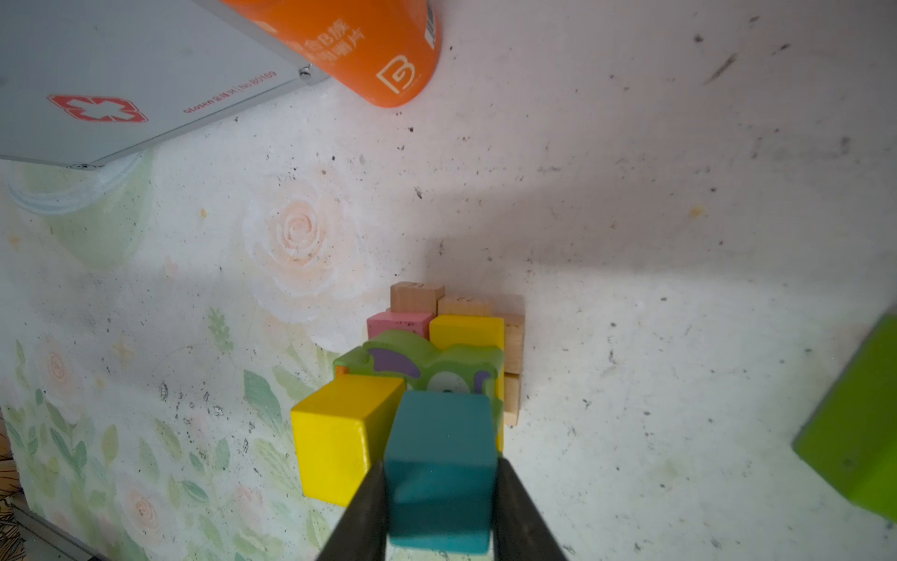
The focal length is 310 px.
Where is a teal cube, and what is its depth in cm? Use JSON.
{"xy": [440, 458], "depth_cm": 8.2}
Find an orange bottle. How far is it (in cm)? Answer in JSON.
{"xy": [372, 41], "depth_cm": 11.6}
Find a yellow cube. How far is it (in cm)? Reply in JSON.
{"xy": [344, 417], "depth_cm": 9.6}
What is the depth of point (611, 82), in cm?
13.4
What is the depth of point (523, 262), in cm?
15.9
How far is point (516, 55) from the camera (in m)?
0.14
